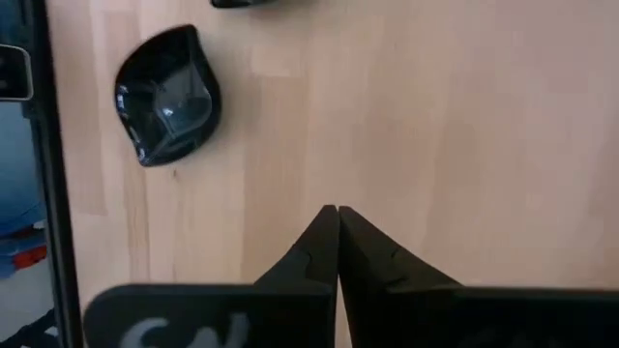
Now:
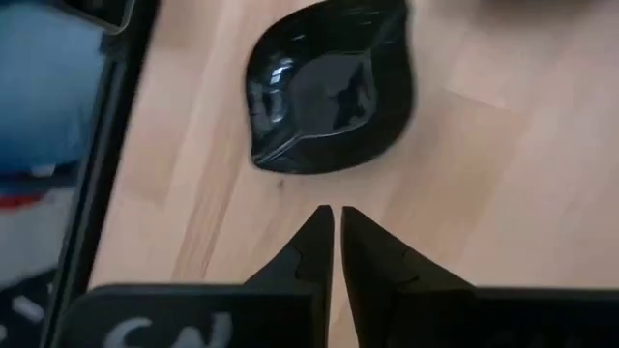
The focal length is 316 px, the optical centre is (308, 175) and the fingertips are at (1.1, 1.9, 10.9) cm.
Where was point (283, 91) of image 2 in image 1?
[150, 108]
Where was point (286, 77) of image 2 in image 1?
[147, 98]
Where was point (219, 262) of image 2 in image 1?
[156, 248]
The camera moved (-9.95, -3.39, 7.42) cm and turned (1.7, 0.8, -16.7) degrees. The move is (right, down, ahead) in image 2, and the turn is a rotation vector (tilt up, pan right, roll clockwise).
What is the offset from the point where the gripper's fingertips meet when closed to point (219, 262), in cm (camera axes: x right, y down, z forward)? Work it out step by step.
Same point in image 1: (156, 248)
Lens distortion: small
Without the rotation = (156, 248) rotated by (-1.7, -0.8, 16.7) degrees = (134, 210)
Parallax in x = 134 - 219 = -85 px
Pixels from centre = 134 - 308 = -174 px
Depth = (focal length * move right - pixels from centre * move ahead) / parallax = (316 * (-9.95) - (-174) * 7.42) / (-85) = (-3144.2 - (-1291.08)) / (-85) = -1853.12 / (-85) = 21.8 cm
Right of the camera = (x - centre x) * depth / focal length = (219 - 308) * 21.8 / 316 = -6.1 cm
Down from the camera = (y - centre y) * depth / focal length = (262 - 175) * 21.8 / 316 = 6.0 cm
From the fingertips = (right, down, depth) - fingertips = (-6.1, 6.0, 21.8) - (1.1, 1.9, 10.9) = (-7.2, 4.1, 10.9) cm
Between the fingers? no
